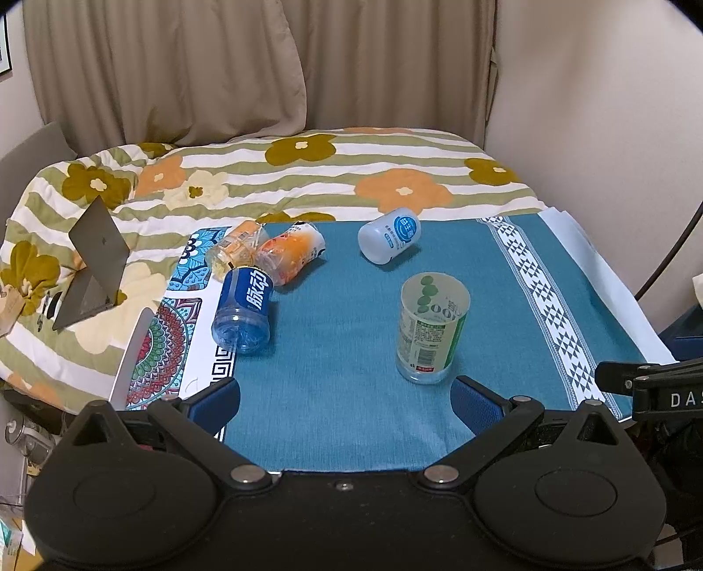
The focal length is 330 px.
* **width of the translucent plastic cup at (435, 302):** 2.2 inches
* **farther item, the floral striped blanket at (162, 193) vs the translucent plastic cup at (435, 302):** the floral striped blanket
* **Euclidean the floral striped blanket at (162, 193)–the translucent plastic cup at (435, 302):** 43.1 inches
